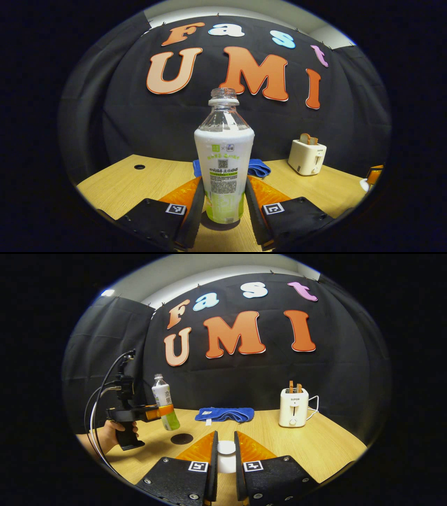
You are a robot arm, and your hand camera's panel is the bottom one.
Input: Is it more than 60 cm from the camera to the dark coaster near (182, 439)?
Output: No
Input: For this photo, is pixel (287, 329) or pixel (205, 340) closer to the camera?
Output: Pixel (287, 329)
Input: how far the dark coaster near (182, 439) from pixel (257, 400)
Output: 45.1 cm
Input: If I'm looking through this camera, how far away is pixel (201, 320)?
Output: 66.4 cm
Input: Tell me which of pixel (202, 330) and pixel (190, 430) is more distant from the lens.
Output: Pixel (202, 330)
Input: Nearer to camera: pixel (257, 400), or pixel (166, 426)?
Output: Pixel (166, 426)
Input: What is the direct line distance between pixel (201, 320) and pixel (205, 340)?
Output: 20.0 cm
